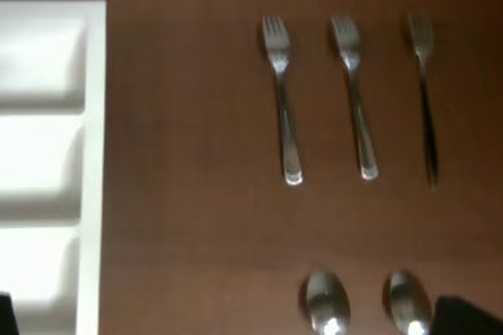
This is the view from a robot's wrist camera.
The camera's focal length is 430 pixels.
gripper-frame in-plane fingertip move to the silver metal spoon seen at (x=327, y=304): 4in to the right, 9in down.
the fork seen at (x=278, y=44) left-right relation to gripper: Right.
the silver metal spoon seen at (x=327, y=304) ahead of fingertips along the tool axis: 10in.
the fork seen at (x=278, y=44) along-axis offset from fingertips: 16in.
